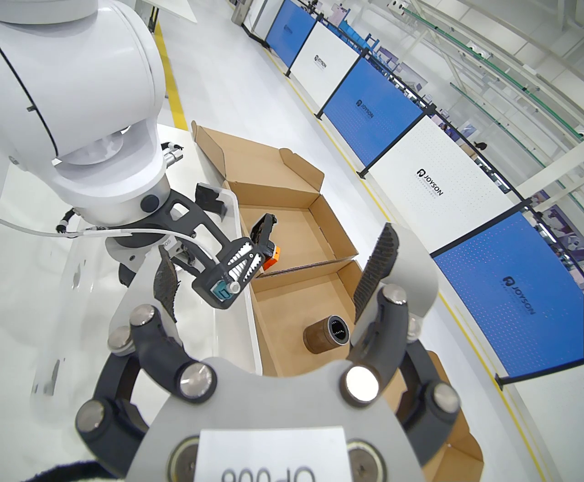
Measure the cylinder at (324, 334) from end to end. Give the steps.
Actual size ≈ 8.3 cm
Opposite edges: (304, 341), (347, 327)
Size in pixels = √((347 - 304)² + (341 - 327)²) = 45 px
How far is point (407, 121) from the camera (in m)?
2.66
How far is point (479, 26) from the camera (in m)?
3.27
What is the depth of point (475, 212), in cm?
220.9
